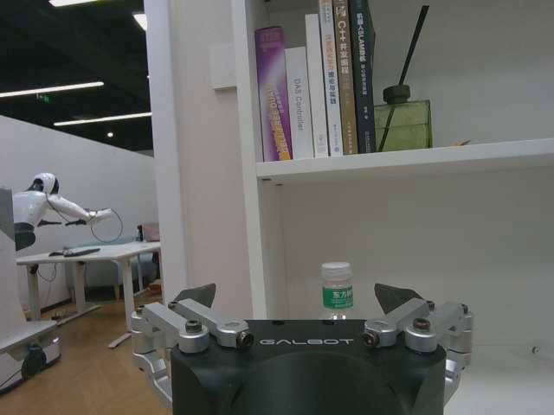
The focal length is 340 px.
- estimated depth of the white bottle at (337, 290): 0.4 metres
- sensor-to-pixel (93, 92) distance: 6.2 metres
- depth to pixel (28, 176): 3.5 metres
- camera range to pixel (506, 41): 0.6 metres
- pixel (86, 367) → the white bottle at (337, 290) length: 2.5 metres
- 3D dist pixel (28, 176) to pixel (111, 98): 3.3 metres
